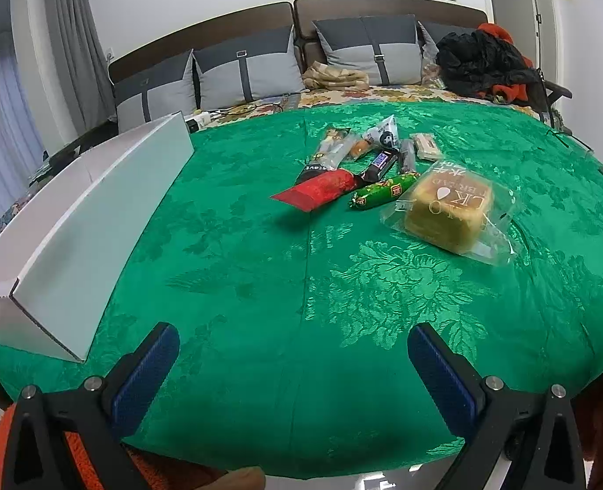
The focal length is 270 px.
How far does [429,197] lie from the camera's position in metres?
0.196

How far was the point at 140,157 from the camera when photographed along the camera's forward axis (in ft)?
1.040

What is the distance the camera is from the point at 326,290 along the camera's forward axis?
0.209 meters

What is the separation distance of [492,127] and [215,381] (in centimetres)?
66.8

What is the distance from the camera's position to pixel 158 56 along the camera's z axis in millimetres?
1223

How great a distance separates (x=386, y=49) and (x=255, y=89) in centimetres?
72.2

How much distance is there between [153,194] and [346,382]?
1.160 feet

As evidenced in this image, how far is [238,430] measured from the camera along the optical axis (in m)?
0.135

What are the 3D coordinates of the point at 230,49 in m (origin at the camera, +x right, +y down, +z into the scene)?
(-0.370, -1.052, 1.138)

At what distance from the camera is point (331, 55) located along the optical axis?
1.151m

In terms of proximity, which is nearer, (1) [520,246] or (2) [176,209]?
(1) [520,246]

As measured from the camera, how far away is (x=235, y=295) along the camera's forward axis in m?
0.220

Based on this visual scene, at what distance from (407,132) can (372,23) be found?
1175 mm

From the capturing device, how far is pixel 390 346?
164 mm

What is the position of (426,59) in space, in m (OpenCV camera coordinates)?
(0.676, -0.985, 1.083)

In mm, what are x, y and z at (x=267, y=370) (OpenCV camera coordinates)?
(-22, 84, 165)

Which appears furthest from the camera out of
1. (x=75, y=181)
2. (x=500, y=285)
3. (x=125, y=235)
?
(x=75, y=181)

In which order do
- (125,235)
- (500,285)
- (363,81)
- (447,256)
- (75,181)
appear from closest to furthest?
1. (500,285)
2. (447,256)
3. (125,235)
4. (75,181)
5. (363,81)

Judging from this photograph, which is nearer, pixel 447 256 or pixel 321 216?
pixel 447 256

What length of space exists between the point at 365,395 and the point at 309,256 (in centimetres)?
13.2

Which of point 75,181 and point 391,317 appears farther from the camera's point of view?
point 75,181

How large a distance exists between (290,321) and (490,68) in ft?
4.855

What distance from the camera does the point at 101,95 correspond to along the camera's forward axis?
1293mm
